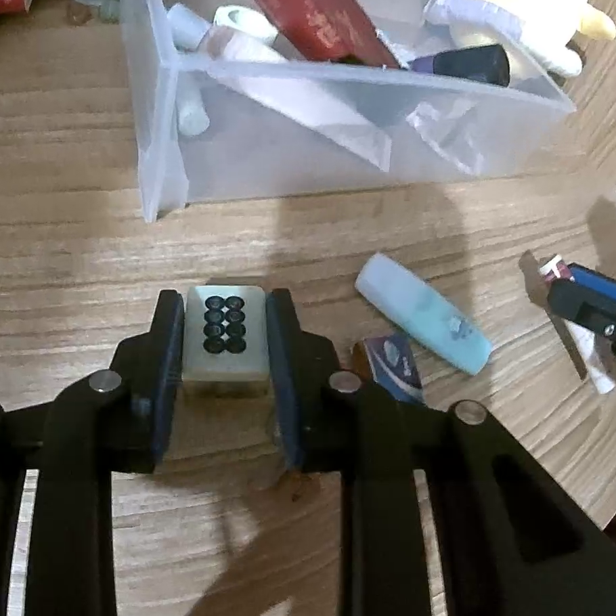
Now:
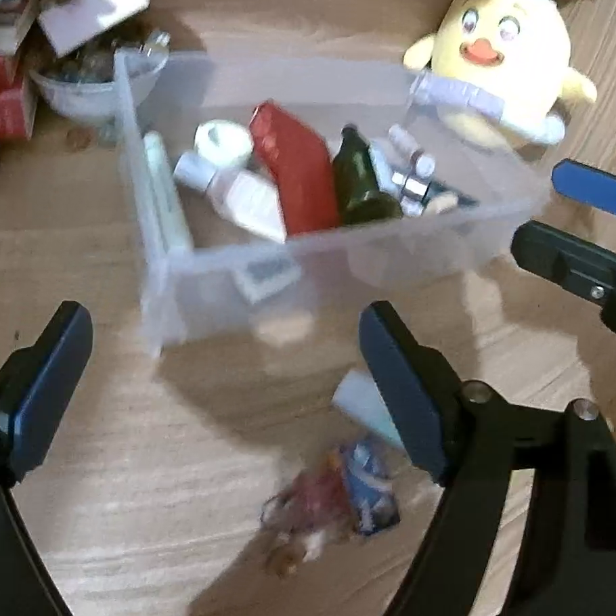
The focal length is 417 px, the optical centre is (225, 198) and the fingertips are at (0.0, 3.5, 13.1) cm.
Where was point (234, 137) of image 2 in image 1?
[256, 21]
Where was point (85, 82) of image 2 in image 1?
out of view
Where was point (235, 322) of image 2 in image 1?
[243, 186]
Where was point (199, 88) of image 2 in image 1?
out of view
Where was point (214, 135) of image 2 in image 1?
[234, 16]
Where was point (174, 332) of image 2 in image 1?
[175, 187]
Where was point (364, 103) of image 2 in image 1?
[378, 15]
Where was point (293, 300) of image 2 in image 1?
[313, 163]
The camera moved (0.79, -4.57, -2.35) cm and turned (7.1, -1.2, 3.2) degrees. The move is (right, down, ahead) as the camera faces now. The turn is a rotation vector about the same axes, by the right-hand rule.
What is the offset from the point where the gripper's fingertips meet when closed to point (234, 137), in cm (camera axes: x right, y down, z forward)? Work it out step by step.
Match in image 1: (256, 21)
Lens distortion: too large to triangulate
Depth by eye ≈ 28.0 cm
Right of the camera = (x - centre x) * depth / focal length = (234 - 225) * 28.0 / 417 = 0.6 cm
Down from the camera = (y - centre y) * depth / focal length = (137 - 198) * 28.0 / 417 = -4.1 cm
From the fingertips = (right, down, depth) - fingertips = (0.6, -4.1, 28.0) - (0.0, 3.5, 13.1) = (0.6, -7.6, 14.9) cm
Between the fingers? no
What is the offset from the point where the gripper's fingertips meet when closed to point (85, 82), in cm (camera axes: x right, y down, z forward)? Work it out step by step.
Match in image 1: out of view, so can't triangulate
Depth by eye ≈ 26.2 cm
Right of the camera ≈ -9.4 cm
Down from the camera ≈ -7.8 cm
From the fingertips = (right, down, depth) - fingertips = (-9.4, -7.8, 26.2) - (0.0, 3.5, 13.1) = (-9.4, -11.3, 13.1) cm
Between the fingers? no
